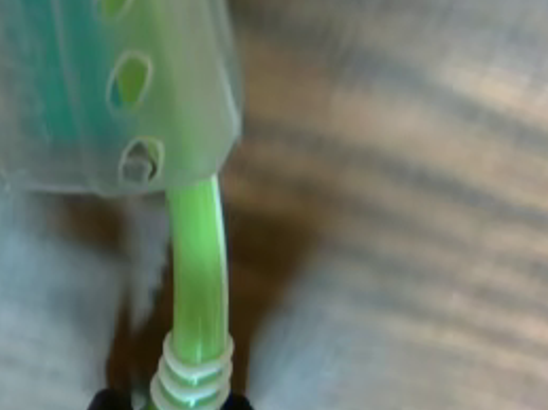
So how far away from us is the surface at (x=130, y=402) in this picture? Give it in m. Approximately 0.093 m.
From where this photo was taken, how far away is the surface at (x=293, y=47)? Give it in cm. Its depth is about 7.5 cm.
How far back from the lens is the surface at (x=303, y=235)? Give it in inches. Maybe 3.5 in.
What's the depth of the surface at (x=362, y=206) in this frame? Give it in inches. Roughly 3.4 in.
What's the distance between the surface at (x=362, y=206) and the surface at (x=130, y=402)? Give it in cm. Estimated: 4.1 cm.
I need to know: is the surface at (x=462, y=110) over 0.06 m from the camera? yes
